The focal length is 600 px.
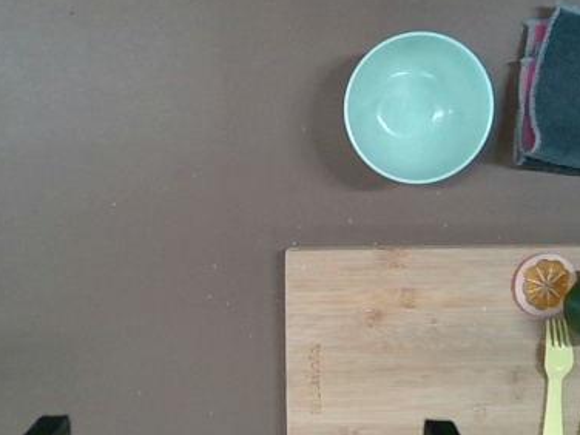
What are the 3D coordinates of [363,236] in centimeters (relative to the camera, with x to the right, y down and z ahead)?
(6.7, 1.8, 54.5)

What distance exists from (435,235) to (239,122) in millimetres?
205

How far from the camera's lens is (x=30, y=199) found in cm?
54.1

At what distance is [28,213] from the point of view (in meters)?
0.543

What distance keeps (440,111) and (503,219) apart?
11.8cm

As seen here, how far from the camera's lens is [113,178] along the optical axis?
539 mm

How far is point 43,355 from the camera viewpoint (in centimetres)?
56.1

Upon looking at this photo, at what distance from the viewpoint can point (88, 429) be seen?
1.874ft

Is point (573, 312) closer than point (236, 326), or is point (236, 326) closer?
point (573, 312)

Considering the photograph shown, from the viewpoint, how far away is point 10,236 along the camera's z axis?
546mm

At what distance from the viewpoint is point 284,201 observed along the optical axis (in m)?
0.541

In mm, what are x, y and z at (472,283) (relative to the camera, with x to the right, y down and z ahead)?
(165, 59, 539)

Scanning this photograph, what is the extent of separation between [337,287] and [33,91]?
12.68 inches

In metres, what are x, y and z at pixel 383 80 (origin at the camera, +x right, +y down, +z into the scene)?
(0.079, -0.116, 0.507)

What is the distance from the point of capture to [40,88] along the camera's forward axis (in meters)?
0.528

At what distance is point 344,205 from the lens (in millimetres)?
542

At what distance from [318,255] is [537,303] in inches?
7.99

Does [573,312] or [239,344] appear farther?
[239,344]

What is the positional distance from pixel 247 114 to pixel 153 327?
8.48 inches

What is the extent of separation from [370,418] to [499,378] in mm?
125
